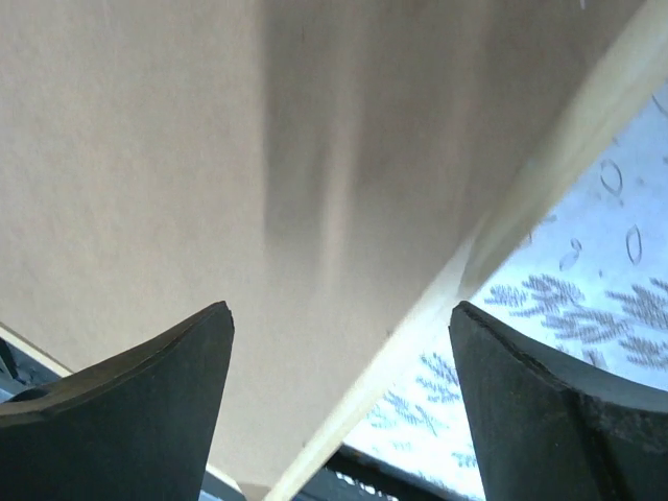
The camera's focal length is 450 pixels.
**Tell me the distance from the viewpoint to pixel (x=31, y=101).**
21.1 cm.

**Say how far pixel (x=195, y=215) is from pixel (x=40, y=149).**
9.2 cm.

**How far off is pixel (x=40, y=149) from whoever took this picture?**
22.6 cm.

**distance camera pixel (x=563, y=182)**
13.8 cm.

